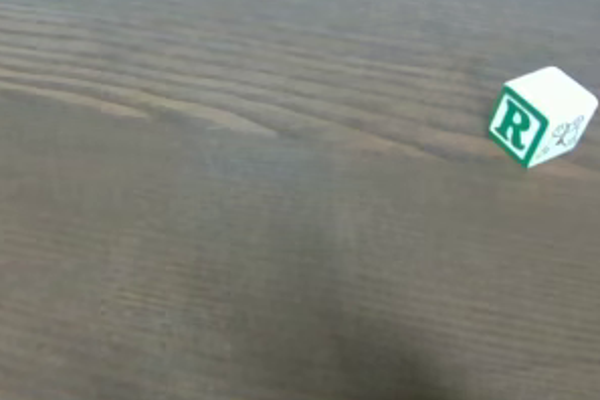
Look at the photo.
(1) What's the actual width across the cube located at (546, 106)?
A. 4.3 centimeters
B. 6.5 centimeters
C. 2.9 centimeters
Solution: A
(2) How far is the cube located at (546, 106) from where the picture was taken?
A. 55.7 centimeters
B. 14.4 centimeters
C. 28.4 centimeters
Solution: C
